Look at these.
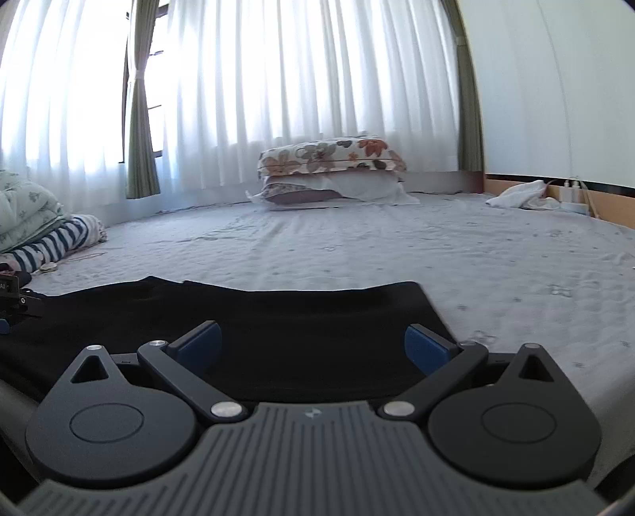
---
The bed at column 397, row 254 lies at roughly 0.55 m from the camera.
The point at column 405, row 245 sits 0.61 m from the camera.
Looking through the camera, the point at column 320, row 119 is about 1.69 m away.
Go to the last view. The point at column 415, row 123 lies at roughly 1.68 m from the camera.
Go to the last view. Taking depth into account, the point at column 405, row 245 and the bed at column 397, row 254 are 0.08 m apart.
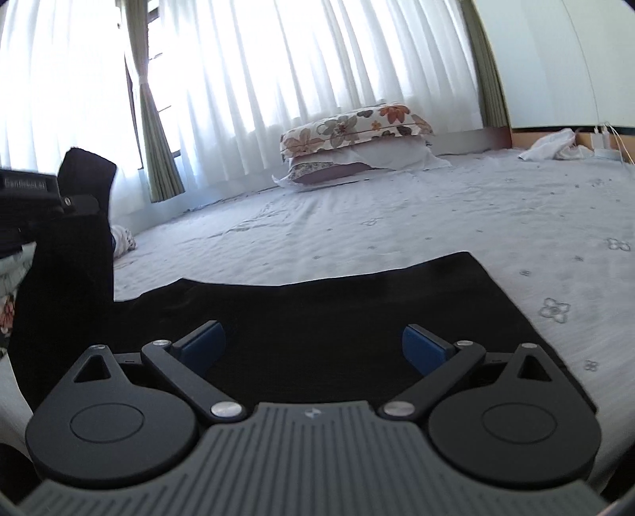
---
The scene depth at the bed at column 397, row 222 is 0.53 m.
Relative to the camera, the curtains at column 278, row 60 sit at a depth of 1.54 m.
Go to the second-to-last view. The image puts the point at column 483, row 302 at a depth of 0.32 m.
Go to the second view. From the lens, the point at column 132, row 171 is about 1.59 m away.
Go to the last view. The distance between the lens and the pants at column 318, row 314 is 0.27 m.
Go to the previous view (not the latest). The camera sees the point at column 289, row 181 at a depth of 1.34 m.
